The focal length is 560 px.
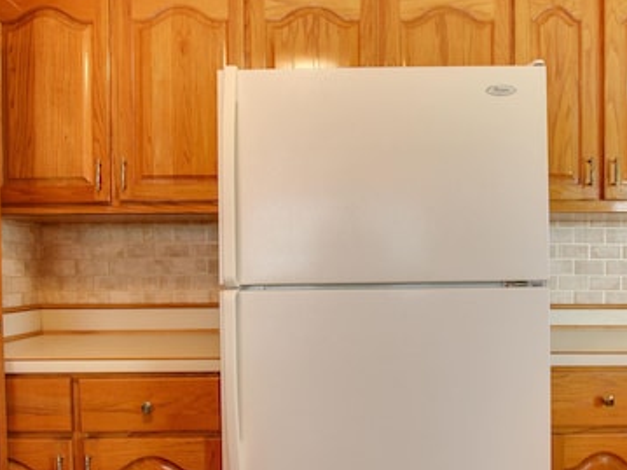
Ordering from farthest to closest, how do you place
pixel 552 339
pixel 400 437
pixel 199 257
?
pixel 199 257 > pixel 552 339 > pixel 400 437

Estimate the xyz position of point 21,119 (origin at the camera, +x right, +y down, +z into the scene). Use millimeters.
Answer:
(-939, -366, 1969)

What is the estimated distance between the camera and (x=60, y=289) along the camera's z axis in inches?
89.5

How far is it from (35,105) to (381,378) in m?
1.47

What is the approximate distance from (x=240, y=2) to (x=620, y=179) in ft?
4.56

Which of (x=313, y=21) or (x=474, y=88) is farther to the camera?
(x=313, y=21)

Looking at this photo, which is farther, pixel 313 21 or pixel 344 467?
pixel 313 21

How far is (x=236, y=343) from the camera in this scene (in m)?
1.32

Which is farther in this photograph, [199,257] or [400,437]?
[199,257]

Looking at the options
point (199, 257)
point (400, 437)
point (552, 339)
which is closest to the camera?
point (400, 437)

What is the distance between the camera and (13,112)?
1973mm

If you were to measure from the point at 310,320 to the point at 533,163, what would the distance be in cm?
64

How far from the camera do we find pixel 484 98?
1.32 m

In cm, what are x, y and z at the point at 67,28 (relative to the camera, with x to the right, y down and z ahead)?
(-79, -66, 198)

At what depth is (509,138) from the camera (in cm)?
130

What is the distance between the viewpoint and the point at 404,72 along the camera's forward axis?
4.41ft

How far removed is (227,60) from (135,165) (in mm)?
460

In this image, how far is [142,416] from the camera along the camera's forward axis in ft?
5.23

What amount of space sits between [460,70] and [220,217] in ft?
2.16

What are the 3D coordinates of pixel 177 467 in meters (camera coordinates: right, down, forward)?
(-0.38, 0.66, 1.59)

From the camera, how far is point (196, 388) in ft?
5.22

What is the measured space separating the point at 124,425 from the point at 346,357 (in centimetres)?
72

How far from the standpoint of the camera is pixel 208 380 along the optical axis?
5.21ft
